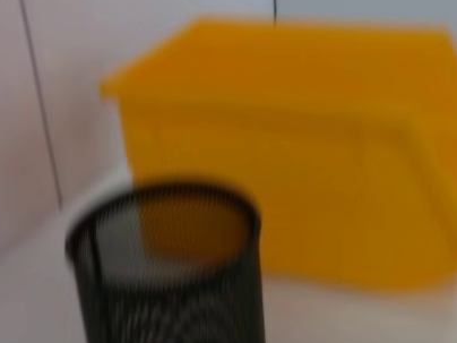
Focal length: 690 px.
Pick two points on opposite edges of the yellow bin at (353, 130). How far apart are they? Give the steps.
True size: about 17.6 cm
Opposite edges: (289, 275), (299, 24)
Size in pixels = sqrt((299 - 289)^2 + (275 - 24)^2) = 251 px
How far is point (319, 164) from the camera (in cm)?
38.1
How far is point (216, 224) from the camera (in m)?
0.332
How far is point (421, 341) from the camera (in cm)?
37.7
